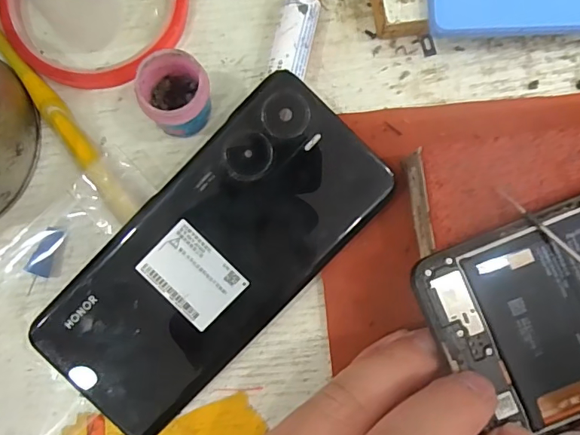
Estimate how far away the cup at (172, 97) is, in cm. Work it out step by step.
Opposite edges: (172, 49), (172, 136)
True span ≈ 3.9 cm
Apparent span = 136 - 49 = 87 px
Focal length ≈ 470 px
Distance from the camera = focal length × true span / apparent span = 470 × 3.9 / 87 = 21.1 cm
